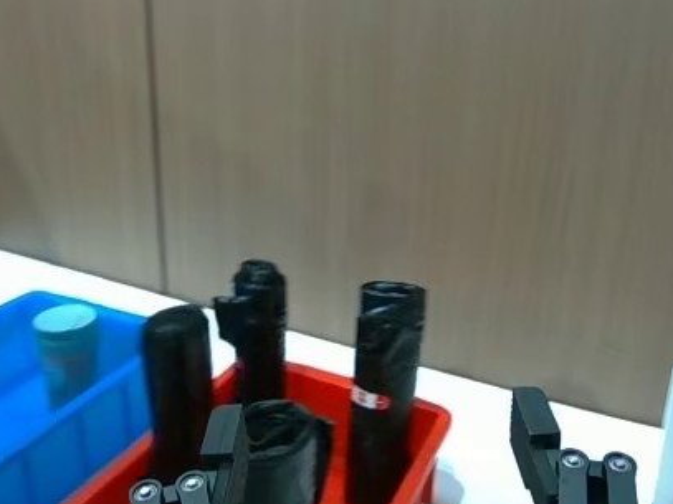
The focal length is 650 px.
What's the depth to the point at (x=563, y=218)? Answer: 551 mm
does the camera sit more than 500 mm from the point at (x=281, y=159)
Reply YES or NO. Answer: YES
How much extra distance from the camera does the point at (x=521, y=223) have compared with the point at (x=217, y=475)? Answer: 422 mm
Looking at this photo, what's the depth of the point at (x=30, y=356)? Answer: 625 mm
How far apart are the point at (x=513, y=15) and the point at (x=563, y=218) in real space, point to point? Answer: 176 mm
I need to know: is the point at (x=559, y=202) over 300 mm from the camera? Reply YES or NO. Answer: YES
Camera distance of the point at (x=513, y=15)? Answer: 513 mm
